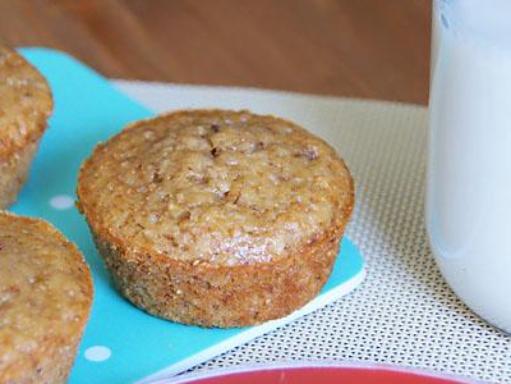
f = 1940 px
* **the muffin at (216, 215) camera depth (inches):** 19
* **pixel (59, 284) camera distance (inches):** 19
* **pixel (59, 284) ↔ the muffin at (216, 215) distance (inches):** 2
* **camera-to-pixel (456, 237) distance (inches):** 20
* **distance pixel (456, 237) to pixel (192, 242) (inches):** 3
* **pixel (192, 242) depth from viewpoint (inches):** 19
* **sensor-to-pixel (503, 274) distance (inches):** 19
